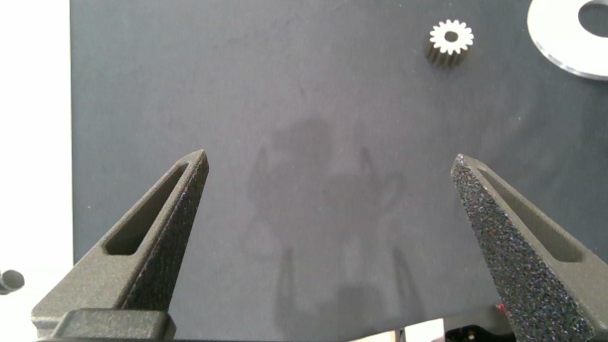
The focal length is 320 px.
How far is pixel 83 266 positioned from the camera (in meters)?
0.071

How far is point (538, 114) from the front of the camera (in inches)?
12.72

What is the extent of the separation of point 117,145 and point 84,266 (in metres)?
0.344

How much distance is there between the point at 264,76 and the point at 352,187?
0.165 meters

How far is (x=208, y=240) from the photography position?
326 millimetres

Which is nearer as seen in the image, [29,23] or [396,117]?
[396,117]

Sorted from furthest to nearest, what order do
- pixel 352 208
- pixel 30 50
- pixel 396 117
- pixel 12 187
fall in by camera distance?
pixel 30 50 > pixel 12 187 > pixel 396 117 > pixel 352 208

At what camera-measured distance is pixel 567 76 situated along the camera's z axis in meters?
0.330

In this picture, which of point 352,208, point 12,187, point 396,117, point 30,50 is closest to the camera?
point 352,208

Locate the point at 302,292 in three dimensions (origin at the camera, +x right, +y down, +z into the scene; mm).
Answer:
(-2, 114, 301)

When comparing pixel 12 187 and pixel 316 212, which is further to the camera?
pixel 12 187

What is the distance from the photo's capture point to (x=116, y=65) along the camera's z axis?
15.84 inches

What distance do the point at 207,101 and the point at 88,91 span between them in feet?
0.519

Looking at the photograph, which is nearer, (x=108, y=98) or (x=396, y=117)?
(x=396, y=117)

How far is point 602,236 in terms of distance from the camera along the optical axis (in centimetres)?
28.6

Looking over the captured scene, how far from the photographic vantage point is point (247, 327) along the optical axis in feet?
0.979

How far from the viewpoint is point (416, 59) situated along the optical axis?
1.167 feet

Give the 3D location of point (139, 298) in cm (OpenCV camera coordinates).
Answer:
(-3.7, 2.9, 7.2)

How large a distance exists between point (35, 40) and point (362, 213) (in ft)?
1.595

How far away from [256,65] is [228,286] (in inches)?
9.72

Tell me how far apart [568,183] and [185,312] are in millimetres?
384

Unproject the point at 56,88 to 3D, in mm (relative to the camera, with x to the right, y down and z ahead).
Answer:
(-313, -104, 403)

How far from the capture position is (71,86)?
0.400 metres
